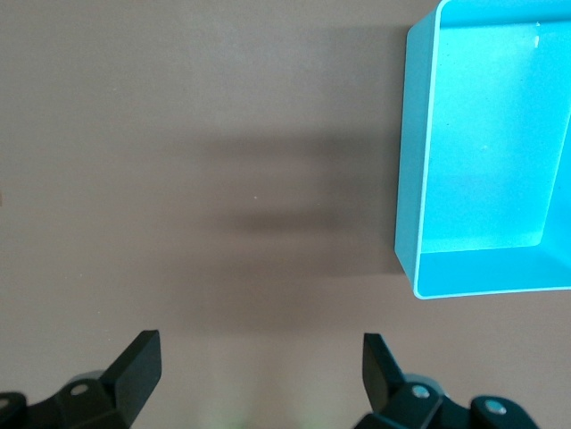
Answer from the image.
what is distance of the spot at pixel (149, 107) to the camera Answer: 16.7 in.
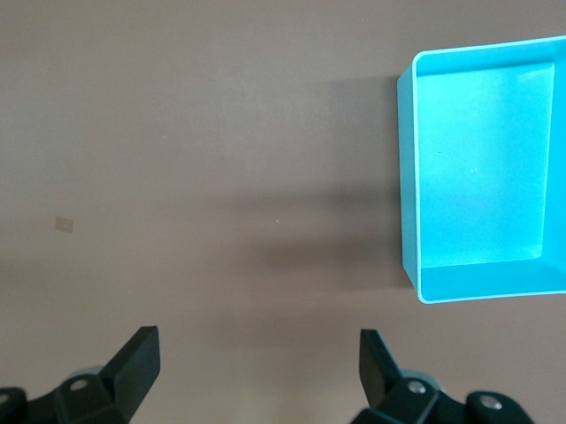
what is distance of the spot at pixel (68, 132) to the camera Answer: 20.9 in.
